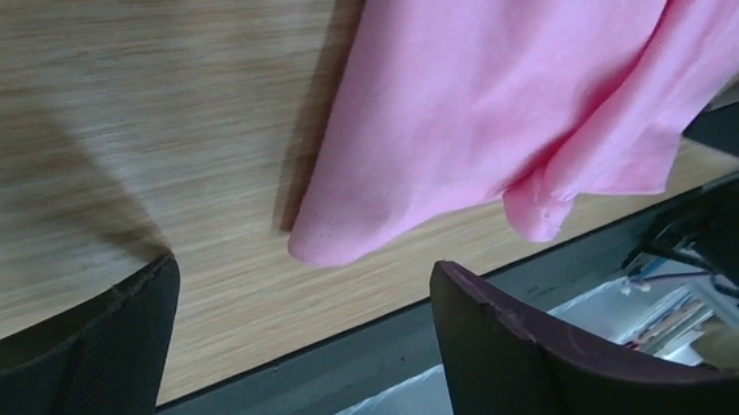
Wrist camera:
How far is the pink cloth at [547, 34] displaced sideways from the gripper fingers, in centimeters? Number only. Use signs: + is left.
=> -6.5
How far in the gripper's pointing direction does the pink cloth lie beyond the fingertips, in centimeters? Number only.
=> 4.1
